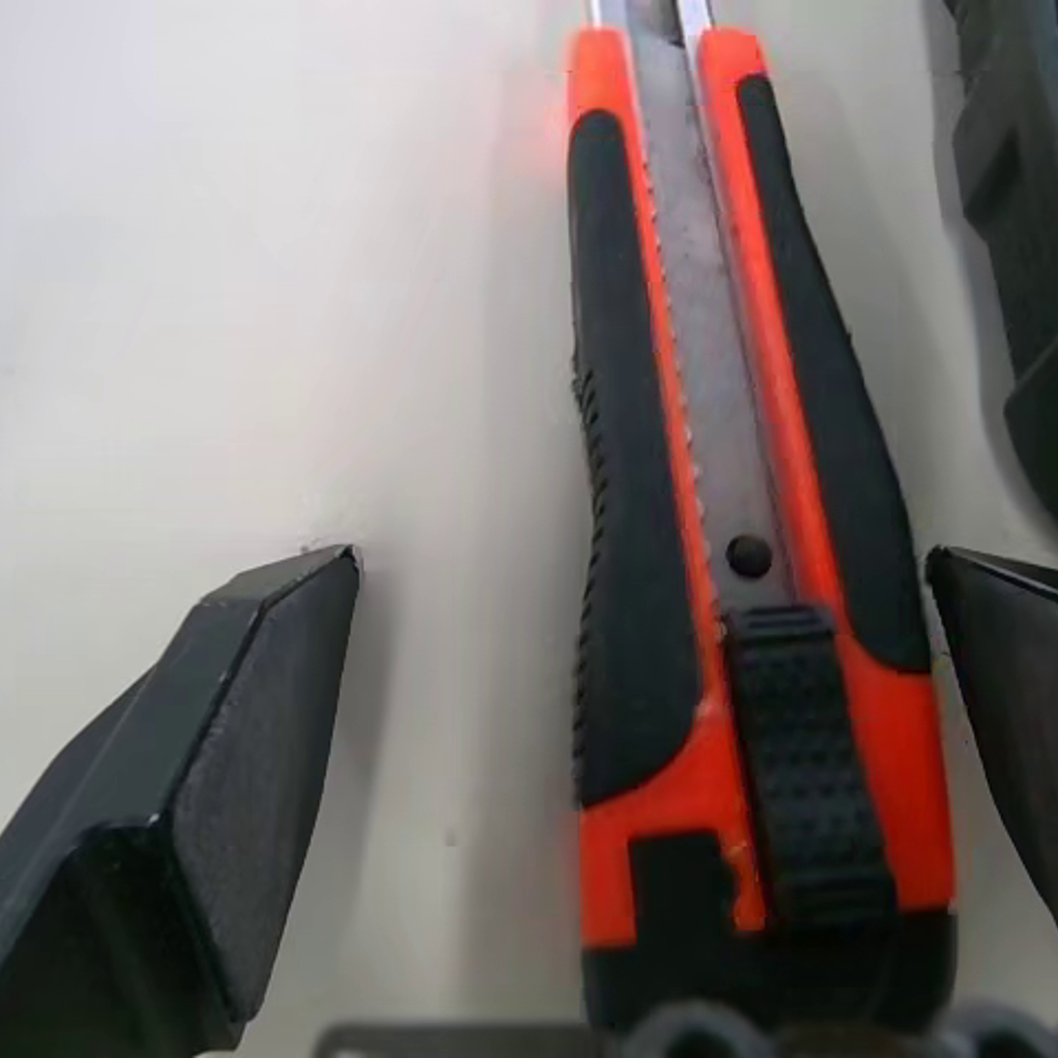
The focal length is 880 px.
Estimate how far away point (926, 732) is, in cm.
8.6
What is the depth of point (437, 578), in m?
0.10
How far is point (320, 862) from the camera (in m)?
0.09
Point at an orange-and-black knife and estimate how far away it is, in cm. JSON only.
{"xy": [763, 787], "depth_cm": 7.9}
